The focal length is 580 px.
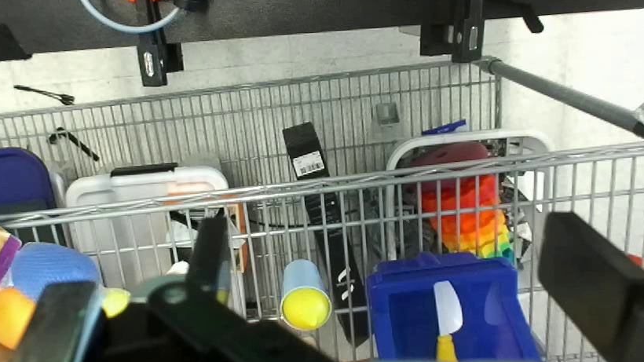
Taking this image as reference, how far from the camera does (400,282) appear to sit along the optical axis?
0.549 metres

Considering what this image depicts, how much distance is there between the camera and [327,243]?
1.082 m

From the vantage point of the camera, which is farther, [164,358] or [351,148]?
[351,148]

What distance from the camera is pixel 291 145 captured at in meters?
1.102

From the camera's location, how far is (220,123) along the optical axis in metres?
1.214

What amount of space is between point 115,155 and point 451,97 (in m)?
0.732

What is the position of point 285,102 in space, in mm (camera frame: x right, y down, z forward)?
(-77, -164, 1194)

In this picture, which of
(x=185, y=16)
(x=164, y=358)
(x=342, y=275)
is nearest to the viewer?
(x=164, y=358)

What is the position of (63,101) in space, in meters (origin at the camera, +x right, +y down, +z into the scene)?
(-0.566, -0.174, 1.222)

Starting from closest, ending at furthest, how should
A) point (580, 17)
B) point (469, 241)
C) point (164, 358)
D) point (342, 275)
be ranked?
point (164, 358) < point (469, 241) < point (342, 275) < point (580, 17)

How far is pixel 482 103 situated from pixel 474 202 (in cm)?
29.8

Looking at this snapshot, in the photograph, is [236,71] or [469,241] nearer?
[469,241]

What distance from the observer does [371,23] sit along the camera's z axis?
0.501 metres

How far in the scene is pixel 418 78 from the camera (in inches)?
47.14

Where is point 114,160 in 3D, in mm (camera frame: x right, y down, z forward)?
(-461, -45, 1249)

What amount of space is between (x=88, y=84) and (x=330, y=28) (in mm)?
889

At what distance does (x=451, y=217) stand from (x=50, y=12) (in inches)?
29.37

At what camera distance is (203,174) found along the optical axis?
100.3 cm

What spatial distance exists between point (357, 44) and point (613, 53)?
1.839 ft

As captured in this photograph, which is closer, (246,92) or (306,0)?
(306,0)

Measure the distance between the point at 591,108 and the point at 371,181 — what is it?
1.325 ft

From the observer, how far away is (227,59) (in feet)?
4.034

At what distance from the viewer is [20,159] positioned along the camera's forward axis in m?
0.927
